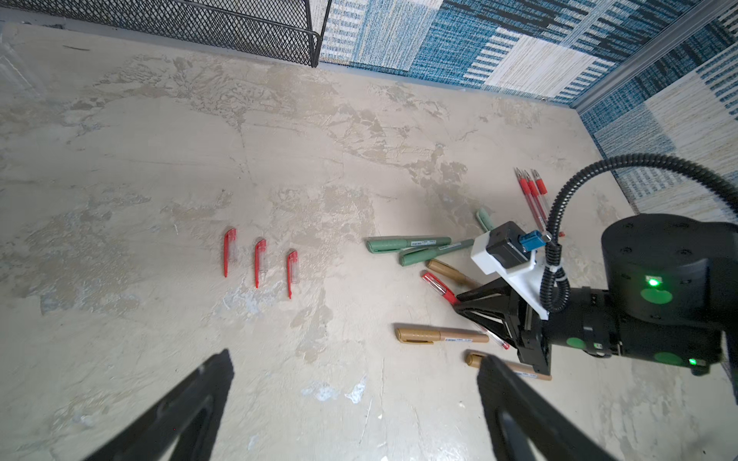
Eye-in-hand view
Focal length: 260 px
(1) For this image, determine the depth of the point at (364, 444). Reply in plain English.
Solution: In camera coordinates, the point at (364, 444) has a depth of 0.266m.
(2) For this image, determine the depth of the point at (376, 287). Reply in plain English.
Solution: In camera coordinates, the point at (376, 287) has a depth of 0.333m.
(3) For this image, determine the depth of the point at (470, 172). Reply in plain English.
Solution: In camera coordinates, the point at (470, 172) has a depth of 0.474m.
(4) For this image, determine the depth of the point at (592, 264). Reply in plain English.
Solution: In camera coordinates, the point at (592, 264) has a depth of 0.491m.
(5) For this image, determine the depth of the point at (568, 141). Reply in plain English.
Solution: In camera coordinates, the point at (568, 141) has a depth of 0.635m.
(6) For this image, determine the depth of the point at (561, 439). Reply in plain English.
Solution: In camera coordinates, the point at (561, 439) has a depth of 0.063m.
